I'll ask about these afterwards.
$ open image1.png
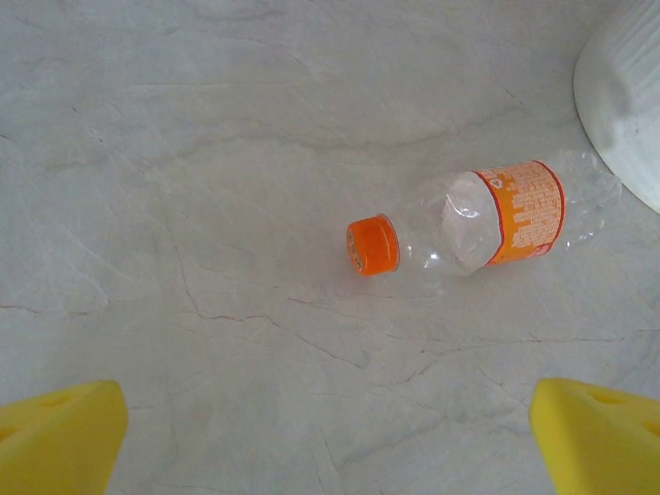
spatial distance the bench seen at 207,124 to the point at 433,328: 0.191 m
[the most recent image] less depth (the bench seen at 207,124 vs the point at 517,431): the point at 517,431
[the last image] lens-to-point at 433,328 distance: 0.239 m
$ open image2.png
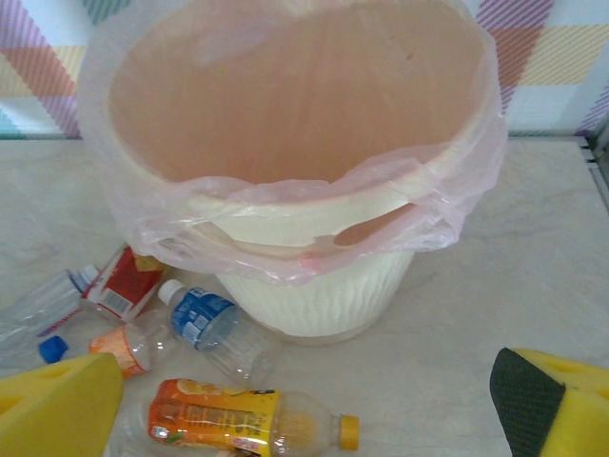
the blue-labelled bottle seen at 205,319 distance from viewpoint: 0.411 m
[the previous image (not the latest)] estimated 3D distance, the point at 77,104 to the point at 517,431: 0.326 m
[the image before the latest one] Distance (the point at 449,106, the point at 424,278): 0.141 m
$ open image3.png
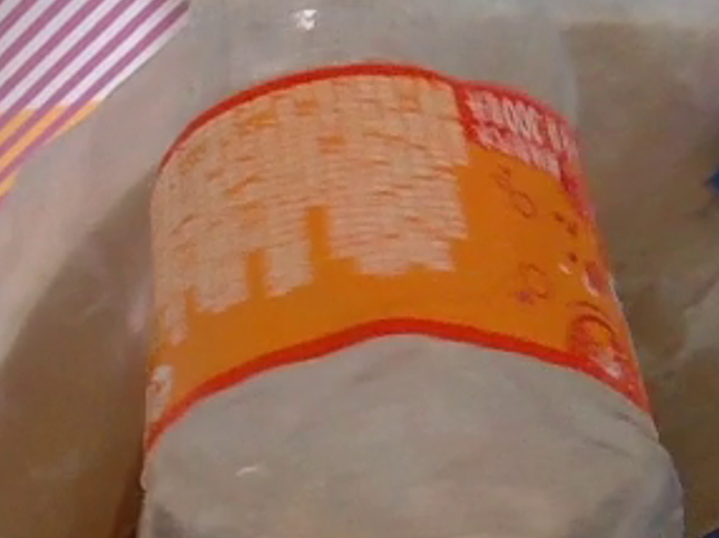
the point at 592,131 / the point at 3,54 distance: 0.208 m
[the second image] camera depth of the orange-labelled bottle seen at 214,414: 0.356 m
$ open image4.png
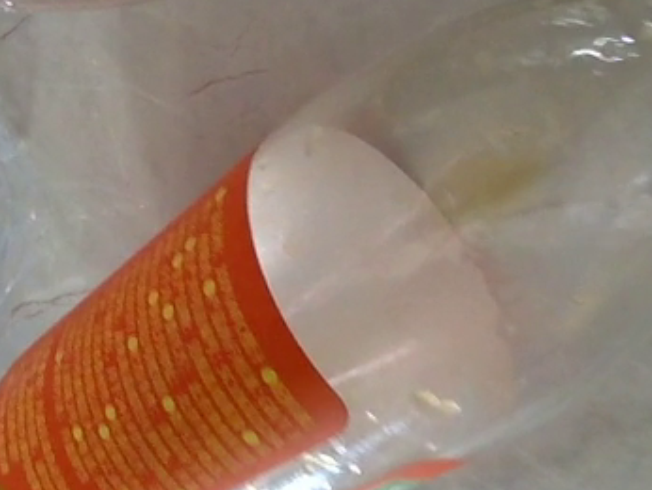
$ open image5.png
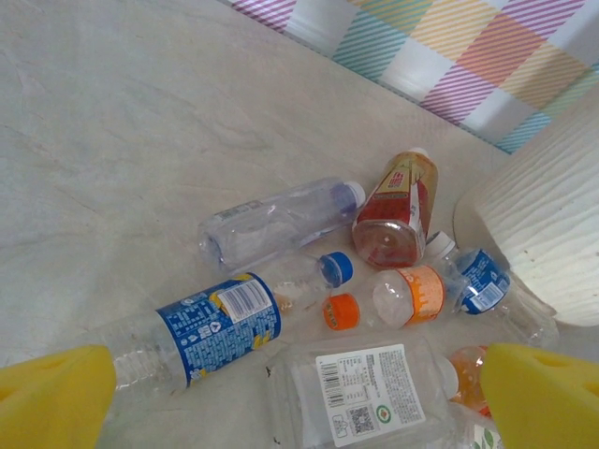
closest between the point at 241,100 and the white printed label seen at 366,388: the white printed label seen at 366,388
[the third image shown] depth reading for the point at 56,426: 0.148 m
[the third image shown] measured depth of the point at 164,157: 0.160 m
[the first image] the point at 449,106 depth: 0.304 m
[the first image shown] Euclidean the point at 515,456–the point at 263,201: 0.204 m
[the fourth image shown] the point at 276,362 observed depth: 0.096 m
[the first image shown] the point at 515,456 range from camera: 0.221 m
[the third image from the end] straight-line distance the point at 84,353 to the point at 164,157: 0.034 m
